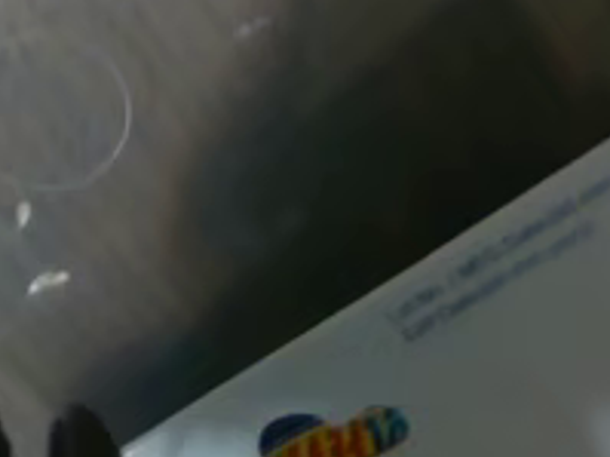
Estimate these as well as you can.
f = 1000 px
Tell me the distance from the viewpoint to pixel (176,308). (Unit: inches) 5.2
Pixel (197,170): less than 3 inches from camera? no
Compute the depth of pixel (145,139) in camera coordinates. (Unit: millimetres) 121
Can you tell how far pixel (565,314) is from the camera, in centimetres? 10.3
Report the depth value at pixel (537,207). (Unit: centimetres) 10.0
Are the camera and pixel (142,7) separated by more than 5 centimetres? yes
